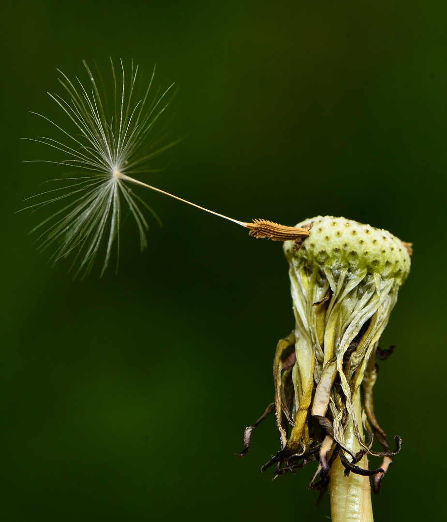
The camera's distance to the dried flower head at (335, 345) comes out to 50mm.
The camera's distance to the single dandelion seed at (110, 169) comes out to 56mm.
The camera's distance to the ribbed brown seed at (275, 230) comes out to 49mm.
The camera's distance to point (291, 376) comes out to 52mm.
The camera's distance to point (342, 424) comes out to 49mm.
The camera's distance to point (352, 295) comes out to 50mm.
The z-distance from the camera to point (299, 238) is 50mm.
